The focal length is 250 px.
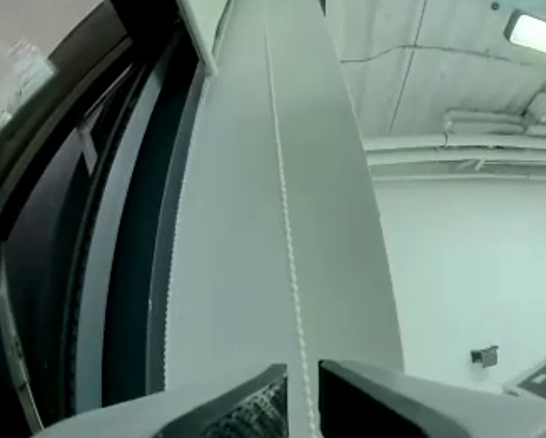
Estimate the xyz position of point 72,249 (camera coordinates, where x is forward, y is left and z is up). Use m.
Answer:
(0.204, 0.189, -0.025)

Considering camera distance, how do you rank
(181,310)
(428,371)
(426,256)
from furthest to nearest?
(426,256)
(428,371)
(181,310)

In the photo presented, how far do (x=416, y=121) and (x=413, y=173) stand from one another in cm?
42.6

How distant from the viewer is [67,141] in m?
0.348

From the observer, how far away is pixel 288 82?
14.32 inches

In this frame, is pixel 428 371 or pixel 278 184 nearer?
pixel 278 184

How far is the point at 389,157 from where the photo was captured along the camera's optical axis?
166.4 centimetres

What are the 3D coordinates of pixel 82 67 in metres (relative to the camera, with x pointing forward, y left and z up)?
(0.355, 0.330, 0.267)

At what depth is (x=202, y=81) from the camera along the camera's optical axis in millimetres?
388

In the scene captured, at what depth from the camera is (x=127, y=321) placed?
8.03 inches

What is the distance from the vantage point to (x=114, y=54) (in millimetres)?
367

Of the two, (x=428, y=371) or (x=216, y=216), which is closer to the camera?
(x=216, y=216)

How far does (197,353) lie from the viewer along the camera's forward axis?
0.216 meters

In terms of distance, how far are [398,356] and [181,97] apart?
0.404m

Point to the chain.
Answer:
(291, 254)

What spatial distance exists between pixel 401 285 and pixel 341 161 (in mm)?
1635

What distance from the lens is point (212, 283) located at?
9.65 inches

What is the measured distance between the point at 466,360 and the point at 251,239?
1951mm
